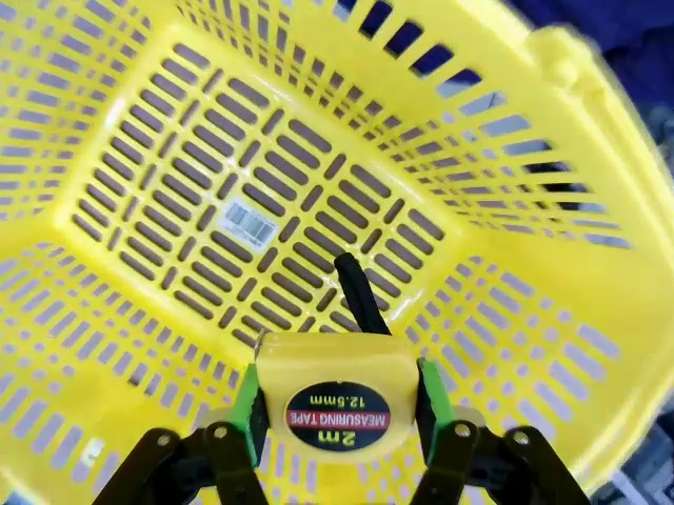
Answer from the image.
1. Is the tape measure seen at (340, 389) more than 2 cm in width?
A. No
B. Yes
B.
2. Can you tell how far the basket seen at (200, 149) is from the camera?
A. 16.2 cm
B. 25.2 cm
B.
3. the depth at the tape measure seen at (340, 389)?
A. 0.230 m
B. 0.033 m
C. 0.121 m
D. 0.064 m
C.
